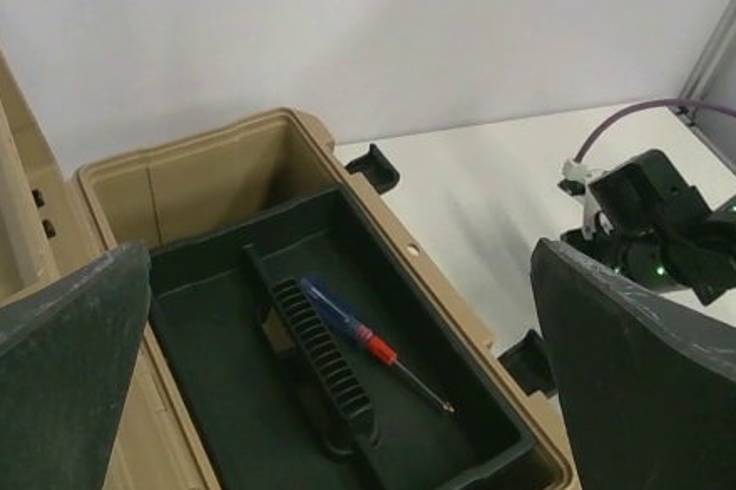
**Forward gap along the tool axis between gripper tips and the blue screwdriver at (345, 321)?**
About 0.172 metres.

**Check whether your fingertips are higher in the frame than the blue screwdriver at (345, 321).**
Yes.

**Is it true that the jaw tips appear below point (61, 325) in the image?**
No.

